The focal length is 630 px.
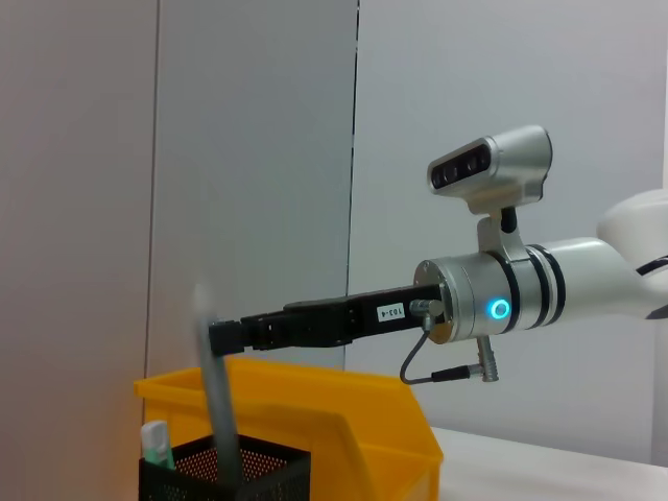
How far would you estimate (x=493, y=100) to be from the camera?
2.774ft

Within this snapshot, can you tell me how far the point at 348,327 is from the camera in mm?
391

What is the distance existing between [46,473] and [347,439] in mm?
235

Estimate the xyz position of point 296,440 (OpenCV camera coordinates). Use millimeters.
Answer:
(-21, 133, 451)

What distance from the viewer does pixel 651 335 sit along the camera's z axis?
777mm

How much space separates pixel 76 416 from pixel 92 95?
0.26 metres

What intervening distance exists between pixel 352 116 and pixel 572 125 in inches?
11.67

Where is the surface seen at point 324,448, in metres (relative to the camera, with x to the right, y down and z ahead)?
(-0.002, 0.135, 0.440)

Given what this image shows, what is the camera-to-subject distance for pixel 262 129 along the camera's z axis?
71.8 centimetres

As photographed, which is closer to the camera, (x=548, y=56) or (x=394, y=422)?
(x=394, y=422)

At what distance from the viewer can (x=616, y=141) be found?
0.79 meters

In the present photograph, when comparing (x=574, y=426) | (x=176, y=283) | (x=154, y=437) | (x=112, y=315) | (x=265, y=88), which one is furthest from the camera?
(x=574, y=426)

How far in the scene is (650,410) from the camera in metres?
0.78

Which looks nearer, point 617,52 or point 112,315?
point 112,315

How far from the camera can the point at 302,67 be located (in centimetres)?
78.9

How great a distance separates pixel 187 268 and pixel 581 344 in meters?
0.50

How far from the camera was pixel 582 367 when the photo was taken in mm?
804

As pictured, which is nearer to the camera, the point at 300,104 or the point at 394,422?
the point at 394,422

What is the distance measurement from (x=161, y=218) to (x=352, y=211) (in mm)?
393

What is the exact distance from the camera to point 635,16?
78.3 centimetres

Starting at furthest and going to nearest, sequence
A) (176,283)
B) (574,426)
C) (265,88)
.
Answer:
(574,426) → (265,88) → (176,283)

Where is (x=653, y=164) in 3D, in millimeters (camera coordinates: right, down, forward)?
(394, -108, 776)

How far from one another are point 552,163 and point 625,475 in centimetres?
37.8
